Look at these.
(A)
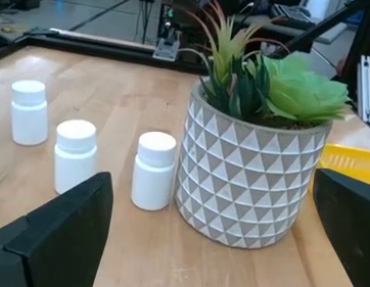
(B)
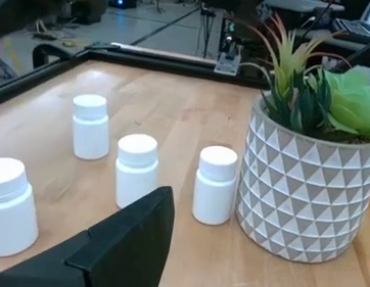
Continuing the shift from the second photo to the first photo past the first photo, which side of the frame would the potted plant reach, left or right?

Left

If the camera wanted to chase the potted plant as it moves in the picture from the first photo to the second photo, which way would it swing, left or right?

Right

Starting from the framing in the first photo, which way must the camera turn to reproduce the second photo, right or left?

Left

